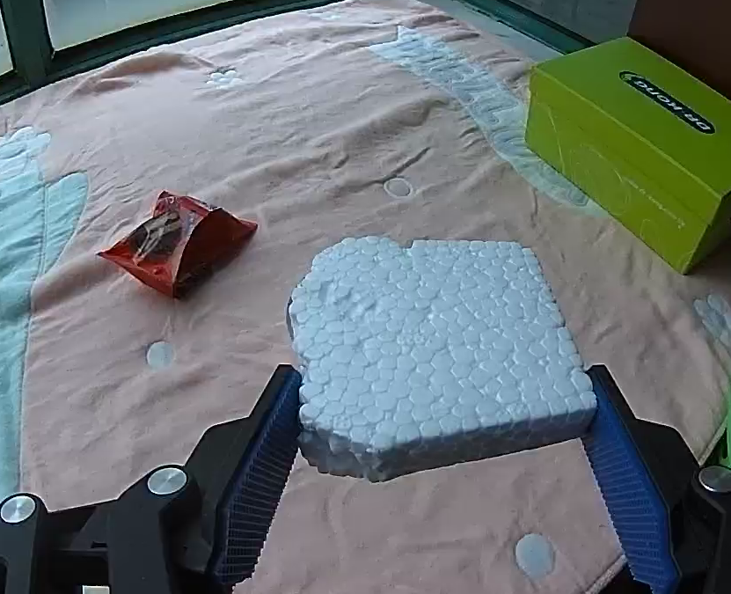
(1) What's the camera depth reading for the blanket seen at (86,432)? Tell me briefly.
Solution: Close to 11.6 in.
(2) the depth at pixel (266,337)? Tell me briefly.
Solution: Somewhere near 13.6 in.
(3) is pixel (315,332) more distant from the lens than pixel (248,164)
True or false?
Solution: False
